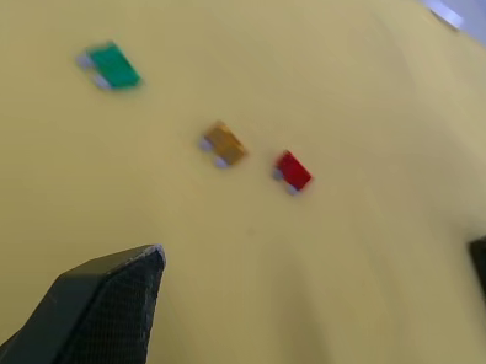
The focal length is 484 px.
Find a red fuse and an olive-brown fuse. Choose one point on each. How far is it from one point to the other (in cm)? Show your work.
Red fuse: at (292, 170), depth: about 22.6 cm
Olive-brown fuse: at (223, 144), depth: about 20.6 cm
Gap in the image plane: about 3.1 cm
Depth gap = 22.6 - 20.6 = 2.0 cm
Distance = sqrt(gap in the image plane^2 + depth gap^2) = sqrt(3.1^2 + 2.0^2) = 3.7 cm
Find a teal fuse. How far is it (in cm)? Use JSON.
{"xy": [112, 65], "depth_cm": 18.9}
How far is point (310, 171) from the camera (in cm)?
24.4
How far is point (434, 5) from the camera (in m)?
0.58
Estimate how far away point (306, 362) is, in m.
0.18
